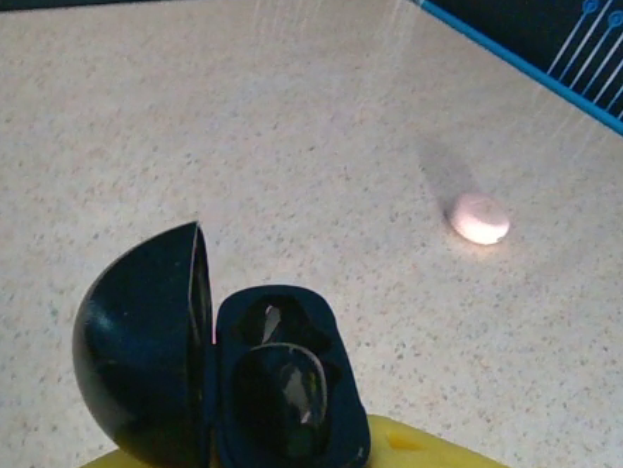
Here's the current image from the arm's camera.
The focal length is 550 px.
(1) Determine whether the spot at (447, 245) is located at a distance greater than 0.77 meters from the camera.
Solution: no
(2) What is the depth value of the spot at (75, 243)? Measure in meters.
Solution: Close to 0.333 meters.
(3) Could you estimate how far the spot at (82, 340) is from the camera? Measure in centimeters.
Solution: Somewhere near 6.6 centimeters.
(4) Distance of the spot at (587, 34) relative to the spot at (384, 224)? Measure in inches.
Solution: They're about 18.9 inches apart.
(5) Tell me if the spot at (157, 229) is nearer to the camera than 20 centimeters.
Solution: no
